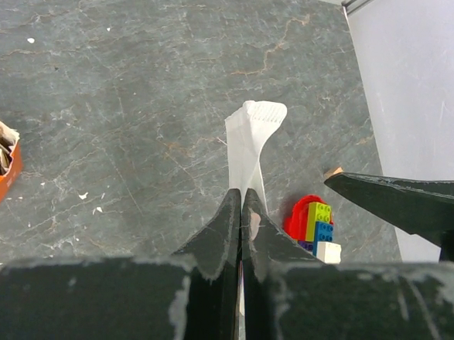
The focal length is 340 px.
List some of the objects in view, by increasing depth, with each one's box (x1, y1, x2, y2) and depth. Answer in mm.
1. blue toy block: [312, 222, 333, 256]; 535 mm
2. green toy block: [305, 202, 331, 242]; 547 mm

